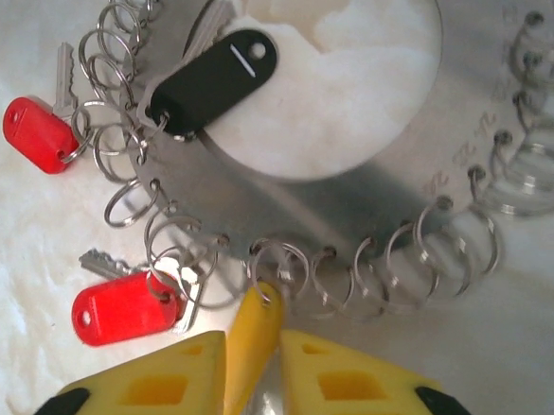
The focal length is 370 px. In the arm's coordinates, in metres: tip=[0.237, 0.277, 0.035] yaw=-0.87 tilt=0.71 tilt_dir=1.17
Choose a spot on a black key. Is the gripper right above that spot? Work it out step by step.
Black key: pixel (214, 77)
Going straight down, the gripper lands at: (273, 338)
Gap right in the picture ≈ -0.020 m
Gap up in the picture ≈ 0.086 m
Picture right, in the arm's axes = (cos(yaw), sin(yaw)) = (cos(-0.87), sin(-0.87)) = (0.645, -0.764)
Picture up, in the arm's axes = (-sin(yaw), cos(yaw)) = (0.764, 0.645)
Move = gap right × picture right + gap up × picture up = -0.020 × (0.645, -0.764) + 0.086 × (0.764, 0.645) = (0.053, 0.071) m
Goal = tip + move = (0.237, 0.277) + (0.053, 0.071) = (0.290, 0.348) m
Distance to move = √(0.053² + 0.071²) = 0.089 m
Lined up (within 0.02 m)? 0.089 ≥ 0.02, so no
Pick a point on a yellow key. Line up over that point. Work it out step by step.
Yellow key: pixel (253, 340)
Going straight down, the gripper lands at: (273, 338)
Gap right in the picture ≈ -0.006 m
Gap up in the picture ≈ 0.000 m
Picture right, in the arm's axes = (cos(yaw), sin(yaw)) = (cos(-0.87), sin(-0.87)) = (0.645, -0.764)
Picture up, in the arm's axes = (-sin(yaw), cos(yaw)) = (0.764, 0.645)
Move = gap right × picture right + gap up × picture up = -0.006 × (0.645, -0.764) + 0.000 × (0.764, 0.645) = (-0.004, 0.005) m
Goal = tip + move = (0.237, 0.277) + (-0.004, 0.005) = (0.233, 0.282) m
Distance to move = √((-0.004)² + 0.005²) = 0.006 m
Lined up to begin with (within 0.02 m)? 0.006 < 0.02, so yes
